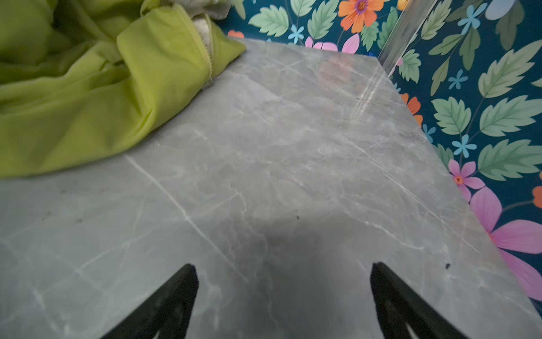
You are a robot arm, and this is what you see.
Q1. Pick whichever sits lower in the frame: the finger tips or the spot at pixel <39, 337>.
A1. In the frame, the spot at pixel <39, 337> appears lower than the finger tips.

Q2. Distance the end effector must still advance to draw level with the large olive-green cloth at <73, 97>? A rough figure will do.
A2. It's 9 cm.

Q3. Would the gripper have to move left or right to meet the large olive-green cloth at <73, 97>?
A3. From what I can see, left.

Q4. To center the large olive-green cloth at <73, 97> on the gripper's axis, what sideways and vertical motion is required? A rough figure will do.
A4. The gripper should go 16 cm left and 6 cm up.

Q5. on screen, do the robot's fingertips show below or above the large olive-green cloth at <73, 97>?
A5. The robot's fingertips appear below the large olive-green cloth at <73, 97> in the frame.

